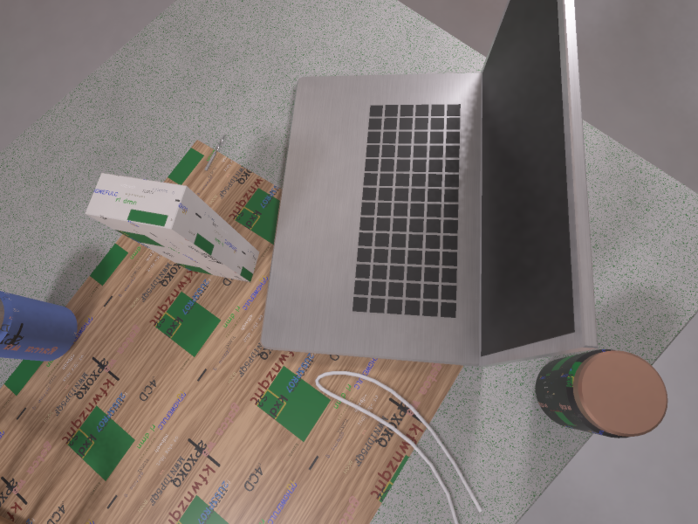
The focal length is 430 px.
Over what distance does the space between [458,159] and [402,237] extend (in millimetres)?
117

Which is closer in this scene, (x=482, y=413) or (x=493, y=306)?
(x=493, y=306)

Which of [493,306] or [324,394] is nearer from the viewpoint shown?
[493,306]

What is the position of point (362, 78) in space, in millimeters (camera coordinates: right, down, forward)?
(18, -238, 563)

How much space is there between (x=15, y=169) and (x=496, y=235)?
0.655 meters

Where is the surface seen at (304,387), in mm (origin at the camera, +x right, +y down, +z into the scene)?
(-48, 137, 474)

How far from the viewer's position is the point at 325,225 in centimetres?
51.2

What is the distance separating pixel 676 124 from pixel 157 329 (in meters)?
1.539

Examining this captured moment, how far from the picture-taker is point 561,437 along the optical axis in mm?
426

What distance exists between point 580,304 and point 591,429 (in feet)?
0.509

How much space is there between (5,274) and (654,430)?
1.391m

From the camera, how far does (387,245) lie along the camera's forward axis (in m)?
0.493

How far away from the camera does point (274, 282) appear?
1.642 ft

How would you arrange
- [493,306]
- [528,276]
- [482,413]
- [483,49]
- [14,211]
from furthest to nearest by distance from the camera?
[483,49] > [14,211] > [482,413] > [493,306] > [528,276]

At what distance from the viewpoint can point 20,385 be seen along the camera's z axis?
522 mm

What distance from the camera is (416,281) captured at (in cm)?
47.8

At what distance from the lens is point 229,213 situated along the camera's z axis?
548 millimetres

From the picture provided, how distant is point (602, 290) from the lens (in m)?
0.459

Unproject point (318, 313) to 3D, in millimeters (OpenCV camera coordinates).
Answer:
(-33, 57, 483)

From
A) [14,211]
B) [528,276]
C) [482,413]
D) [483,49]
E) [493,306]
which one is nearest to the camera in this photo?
[528,276]

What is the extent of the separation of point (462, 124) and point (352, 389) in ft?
1.102

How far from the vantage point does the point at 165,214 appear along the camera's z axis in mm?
351
